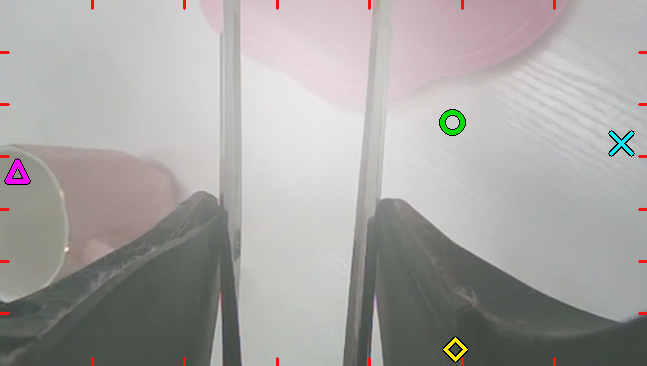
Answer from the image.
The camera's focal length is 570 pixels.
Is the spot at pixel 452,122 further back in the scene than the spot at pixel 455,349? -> Yes
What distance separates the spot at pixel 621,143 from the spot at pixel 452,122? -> About 8.5 centimetres
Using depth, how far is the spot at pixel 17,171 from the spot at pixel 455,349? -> About 29.9 centimetres
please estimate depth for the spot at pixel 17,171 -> About 30.5 centimetres
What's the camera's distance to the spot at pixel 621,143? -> About 28.8 centimetres
